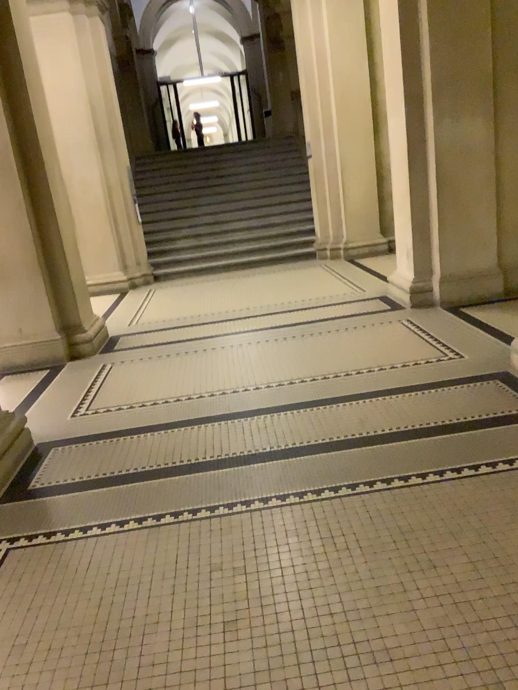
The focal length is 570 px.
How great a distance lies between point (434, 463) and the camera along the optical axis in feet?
8.76

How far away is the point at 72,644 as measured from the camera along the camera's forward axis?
186 centimetres

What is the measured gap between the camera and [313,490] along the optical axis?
2.60 metres

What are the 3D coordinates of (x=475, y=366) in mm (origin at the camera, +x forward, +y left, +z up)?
(3801, -1437, -193)

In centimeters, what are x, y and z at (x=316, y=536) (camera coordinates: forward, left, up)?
(226, -23, -78)

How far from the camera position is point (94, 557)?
2314mm

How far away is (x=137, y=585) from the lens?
2.12 m

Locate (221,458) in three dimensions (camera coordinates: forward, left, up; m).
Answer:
(3.01, 0.19, -0.63)

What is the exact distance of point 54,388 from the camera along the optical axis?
442 cm

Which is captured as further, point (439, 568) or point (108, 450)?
point (108, 450)

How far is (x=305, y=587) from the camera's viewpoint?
1995mm

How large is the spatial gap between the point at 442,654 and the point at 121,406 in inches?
107

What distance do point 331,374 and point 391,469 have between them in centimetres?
139

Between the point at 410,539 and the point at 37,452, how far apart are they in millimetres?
2209

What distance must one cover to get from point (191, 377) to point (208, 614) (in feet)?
8.23

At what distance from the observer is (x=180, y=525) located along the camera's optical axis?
97.1 inches

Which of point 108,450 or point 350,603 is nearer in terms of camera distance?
point 350,603

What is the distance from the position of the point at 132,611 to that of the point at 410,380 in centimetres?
232

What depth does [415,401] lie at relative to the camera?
3350 mm

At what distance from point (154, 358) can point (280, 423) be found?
6.25 feet
